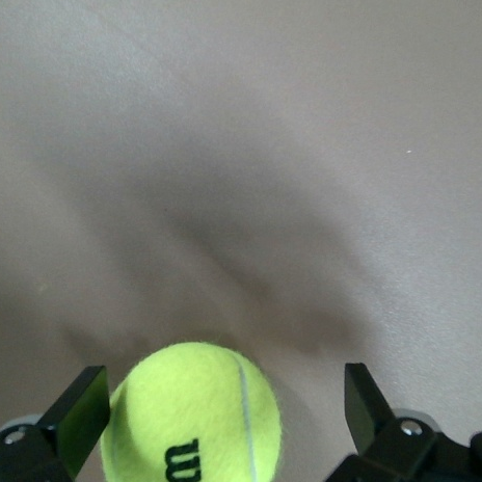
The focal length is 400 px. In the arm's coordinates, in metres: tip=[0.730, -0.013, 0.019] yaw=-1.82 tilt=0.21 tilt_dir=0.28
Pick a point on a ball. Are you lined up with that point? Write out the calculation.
Ball: pixel (190, 416)
Going straight down, the gripper lands at: (227, 380)
Error right in the image ≈ -0.006 m
Error up in the image ≈ -0.001 m
Image right, in the arm's axes = (cos(yaw), sin(yaw)) = (cos(-1.82), sin(-1.82)) = (-0.247, -0.969)
Image up, in the arm's axes = (-sin(yaw), cos(yaw)) = (0.969, -0.247)
Move = error right × image right + error up × image up = -0.006 × (-0.247, -0.969) + (-0.001) × (0.969, -0.247) = (0.001, 0.006) m
Target = tip + move = (0.730, -0.013) + (0.001, 0.006) = (0.731, -0.007) m
Length of the move = √(0.001² + 0.006²) = 0.006 m
Lined up (within 0.02 m)? 0.006 < 0.02, so yes
